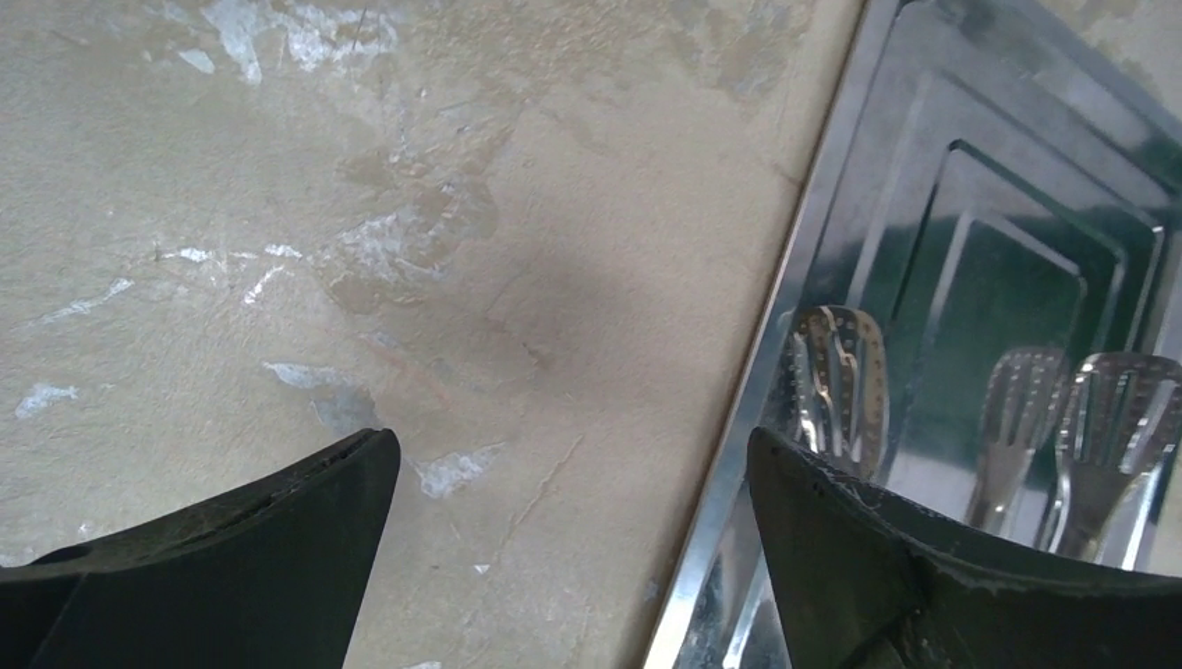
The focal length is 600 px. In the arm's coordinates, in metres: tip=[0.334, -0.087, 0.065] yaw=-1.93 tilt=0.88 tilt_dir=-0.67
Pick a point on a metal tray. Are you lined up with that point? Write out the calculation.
Metal tray: pixel (987, 226)
Where the gripper would land if lowered vertically: (519, 410)
Error right in the picture ≈ 0.210 m
Error up in the picture ≈ 0.073 m
Picture right, in the arm's axes = (cos(yaw), sin(yaw)) = (cos(-1.93), sin(-1.93)) = (-0.352, -0.936)
Picture up, in the arm's axes = (-sin(yaw), cos(yaw)) = (0.936, -0.352)
Move = error right * picture right + error up * picture up = 0.210 * (-0.352, -0.936) + 0.073 * (0.936, -0.352) = (-0.006, -0.222) m
Goal = tip + move = (0.334, -0.087) + (-0.006, -0.222) = (0.328, -0.309) m
Length of the move = sqrt((-0.006)^2 + (-0.222)^2) = 0.222 m
Lined up (within 0.02 m)? 0.222 >= 0.02, so no
